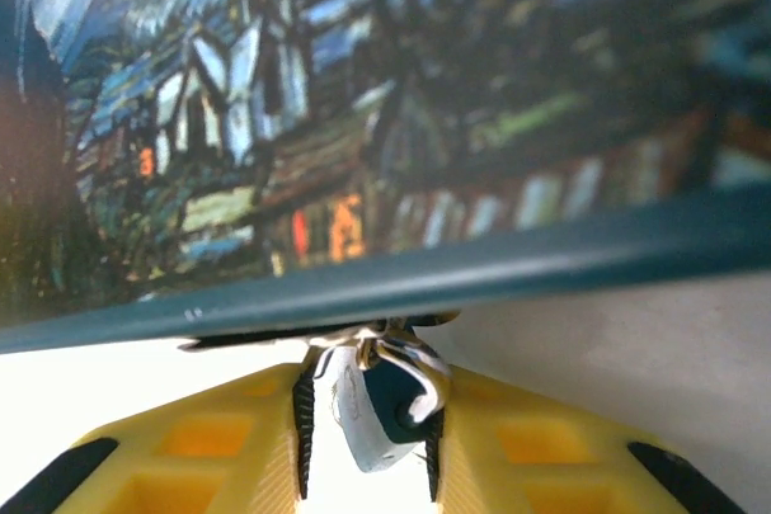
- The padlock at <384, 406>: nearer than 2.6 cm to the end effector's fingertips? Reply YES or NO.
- YES.
